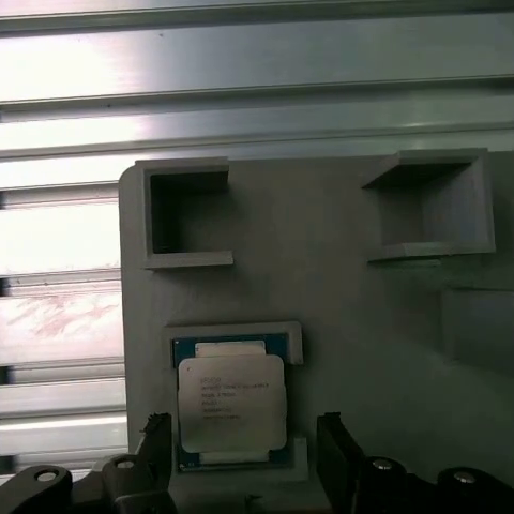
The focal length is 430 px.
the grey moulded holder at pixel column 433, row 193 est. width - 4.7 cm
